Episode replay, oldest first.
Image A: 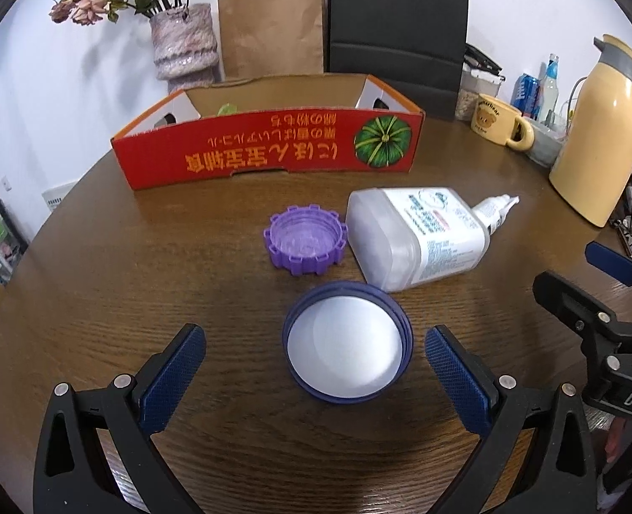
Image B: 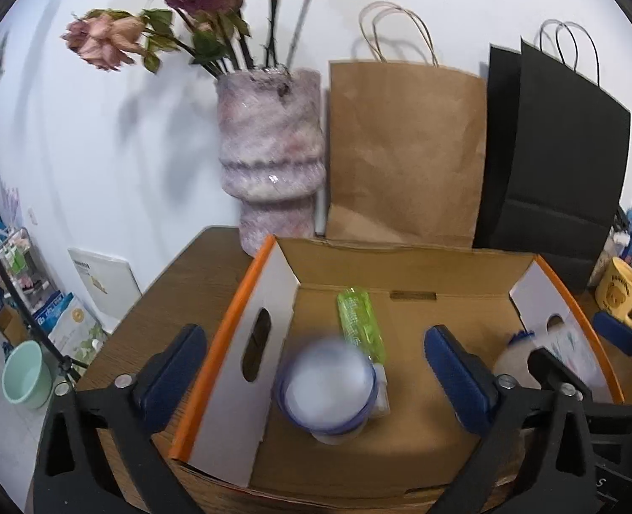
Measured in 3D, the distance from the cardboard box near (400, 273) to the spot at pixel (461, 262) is 7.1 centimetres.
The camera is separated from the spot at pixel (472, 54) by 22.2 centimetres.
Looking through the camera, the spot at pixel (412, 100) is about 24.3 centimetres away.
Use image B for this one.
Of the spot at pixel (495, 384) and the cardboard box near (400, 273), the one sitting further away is the cardboard box near (400, 273).
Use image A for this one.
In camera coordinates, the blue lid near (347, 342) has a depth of 13.2 centimetres.
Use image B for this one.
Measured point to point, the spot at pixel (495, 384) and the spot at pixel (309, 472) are 14.4 centimetres apart.
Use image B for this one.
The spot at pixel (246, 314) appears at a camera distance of 18.3 centimetres.
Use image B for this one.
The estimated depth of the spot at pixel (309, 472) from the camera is 13.3 centimetres.
